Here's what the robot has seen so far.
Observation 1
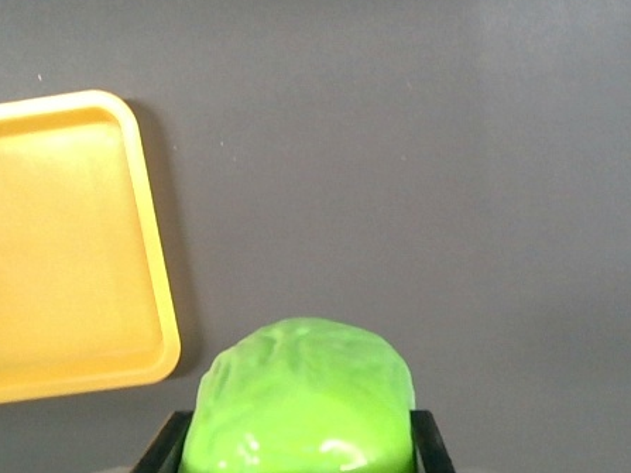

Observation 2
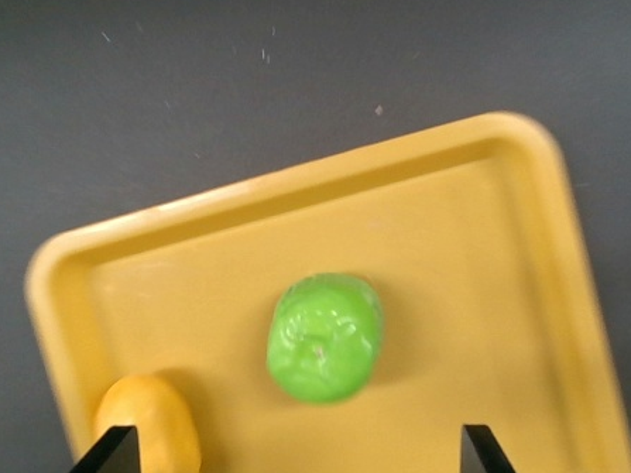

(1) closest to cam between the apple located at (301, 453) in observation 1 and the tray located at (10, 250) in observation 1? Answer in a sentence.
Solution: Weighing the apple located at (301, 453) in observation 1 against the tray located at (10, 250) in observation 1 for camera distance, the nearer is the apple.
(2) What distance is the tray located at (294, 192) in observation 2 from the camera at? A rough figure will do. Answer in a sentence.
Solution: The distance from the camera to the tray located at (294, 192) in observation 2 is 32 cm.
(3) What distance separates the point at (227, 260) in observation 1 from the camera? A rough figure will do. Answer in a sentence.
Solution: From where the picture was taken, the point at (227, 260) in observation 1 is about 51 cm away.
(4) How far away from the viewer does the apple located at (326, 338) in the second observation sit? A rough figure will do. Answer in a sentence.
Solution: The estimated depth of the apple located at (326, 338) in the second observation from the camera is 28 cm.
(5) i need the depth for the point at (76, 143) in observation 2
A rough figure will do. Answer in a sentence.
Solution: Along the camera's viewing axis, the point at (76, 143) in observation 2 is 36 cm out.
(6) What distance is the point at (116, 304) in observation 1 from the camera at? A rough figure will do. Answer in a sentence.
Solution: The distance from the camera to the point at (116, 304) in observation 1 is 52 cm.
